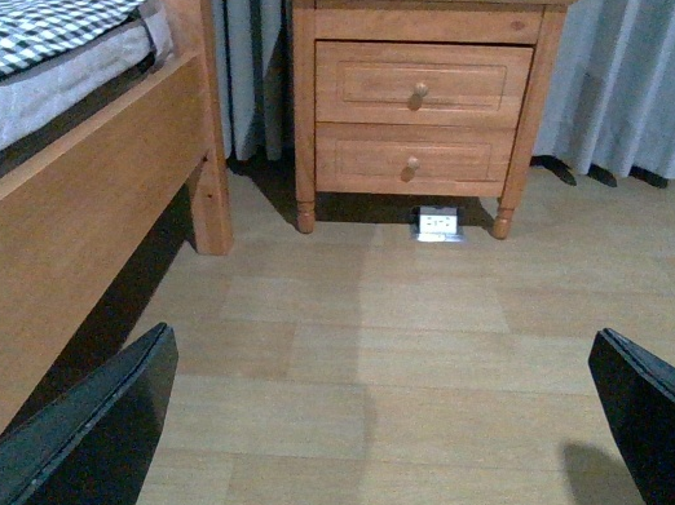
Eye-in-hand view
Query: If I drew a straight line from the point at <98, 88> to the pale wooden floor located at <439, 349>, how long would it be?
Result: 0.596 m
Query: Need to know the nearer one: the pale wooden floor located at <439, 349> or the point at <56, 22>.
Result: the point at <56, 22>
Query: What's the distance from my viewpoint to the point at <141, 175>?
Result: 0.628 m
Query: Depth ordering question: the point at <618, 367> in front of the point at <325, 235> relative to the camera? (yes/no)
Result: yes
Query: How far apart are the point at <141, 175> and the point at <618, 367> in real space, point to point?
Result: 0.621 m
Query: Tell me the distance from the viewpoint to the point at <47, 258>.
Result: 0.429 m
Query: distance from the point at <47, 258> to the point at <325, 235>?
Result: 0.694 m
Query: What's the straight distance from the point at <56, 22> over to the point at <85, 410>?
Result: 0.532 m
